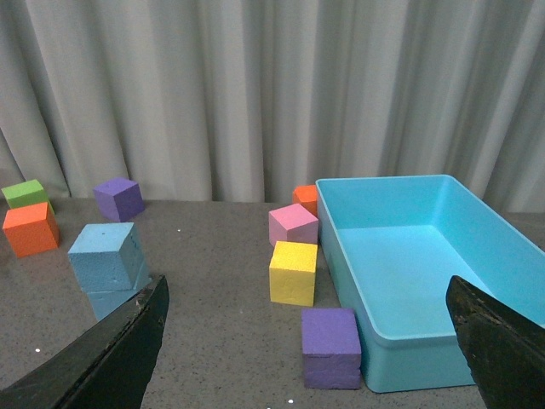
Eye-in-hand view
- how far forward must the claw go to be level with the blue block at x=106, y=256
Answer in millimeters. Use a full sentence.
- The blue block at x=106, y=256 lies ahead of the gripper tips, along the gripper axis, by 218 mm.
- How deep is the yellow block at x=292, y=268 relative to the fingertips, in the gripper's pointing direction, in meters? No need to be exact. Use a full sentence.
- For the fingertips to be even with the yellow block at x=292, y=268, the arm must advance 0.26 m.
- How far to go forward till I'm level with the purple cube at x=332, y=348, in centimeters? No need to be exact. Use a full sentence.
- To be level with the purple cube at x=332, y=348, the gripper must still advance 14 cm.
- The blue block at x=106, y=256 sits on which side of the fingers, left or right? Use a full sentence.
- In the photo, the blue block at x=106, y=256 is found to the left of the gripper.
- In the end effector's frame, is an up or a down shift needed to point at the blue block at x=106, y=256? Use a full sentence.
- To aim directly at the blue block at x=106, y=256, the end effector must shift, in its own frame, down.
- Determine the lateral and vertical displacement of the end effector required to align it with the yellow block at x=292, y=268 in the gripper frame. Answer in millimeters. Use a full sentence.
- Aligning the claw with the yellow block at x=292, y=268 in the gripper's own frame takes 16 mm to the right and 211 mm down.
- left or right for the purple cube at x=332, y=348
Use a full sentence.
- To line up with the purple cube at x=332, y=348, the gripper must shift right.
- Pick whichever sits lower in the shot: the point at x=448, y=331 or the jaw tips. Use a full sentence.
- In the shot, the point at x=448, y=331 appears lower than the jaw tips.
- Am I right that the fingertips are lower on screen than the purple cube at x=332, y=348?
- No.
